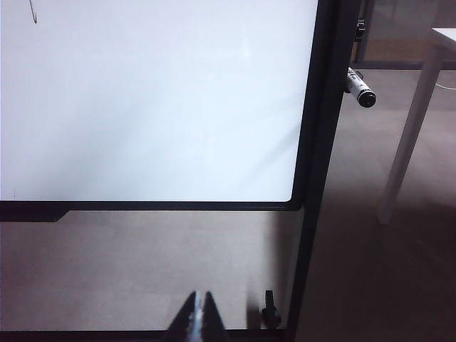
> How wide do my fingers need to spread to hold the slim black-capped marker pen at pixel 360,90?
0.017 metres.
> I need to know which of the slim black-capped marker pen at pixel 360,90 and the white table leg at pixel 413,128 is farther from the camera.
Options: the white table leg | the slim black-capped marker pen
the white table leg
